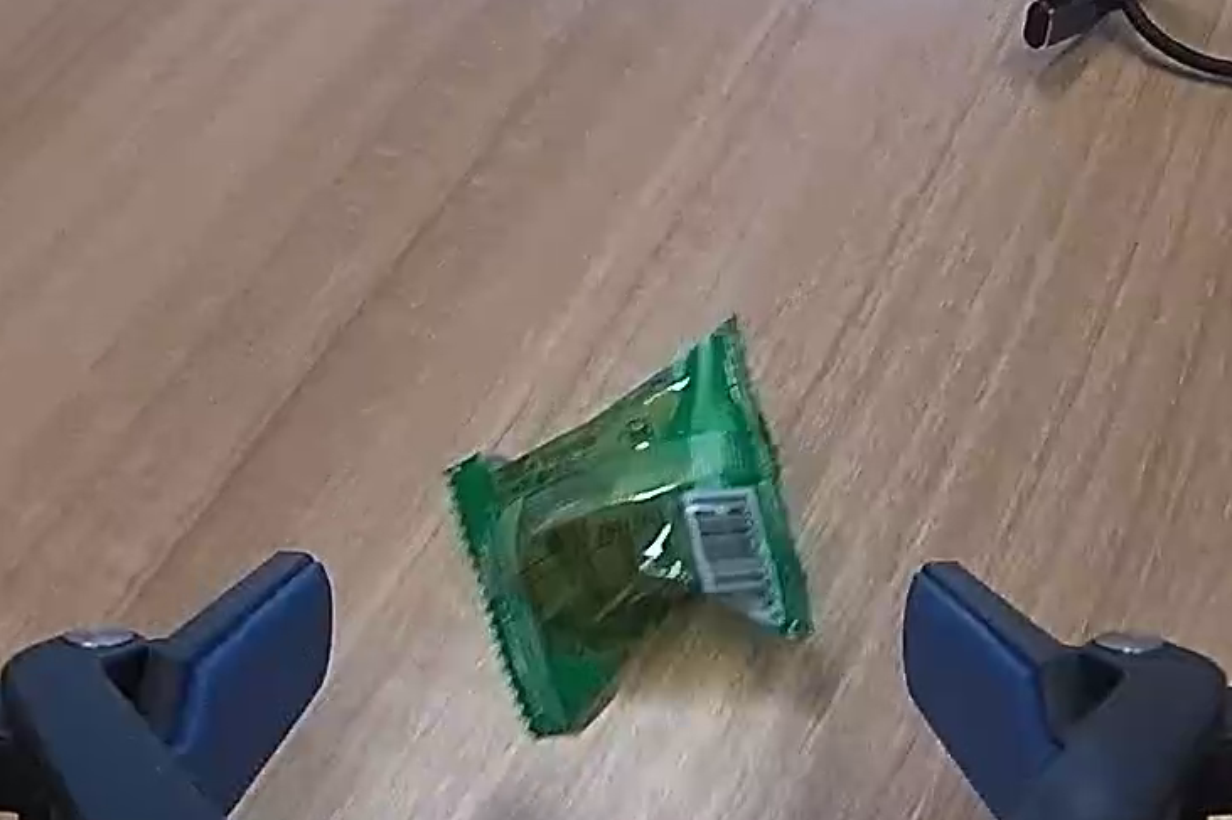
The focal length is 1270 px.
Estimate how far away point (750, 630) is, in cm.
20.9
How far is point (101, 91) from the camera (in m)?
0.323
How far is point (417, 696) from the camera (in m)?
0.210
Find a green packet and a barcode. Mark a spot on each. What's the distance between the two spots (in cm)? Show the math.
Green packet: pixel (644, 514), depth ≈ 19.3 cm
Barcode: pixel (728, 514), depth ≈ 19.0 cm
Difference in the image plane ≈ 1.3 cm
Depth difference = 19.3 - 19.0 = 0.3 cm
Total distance = sqrt(difference in the image plane^2 + depth difference^2) = sqrt(1.3^2 + 0.3^2) = 1.3 cm
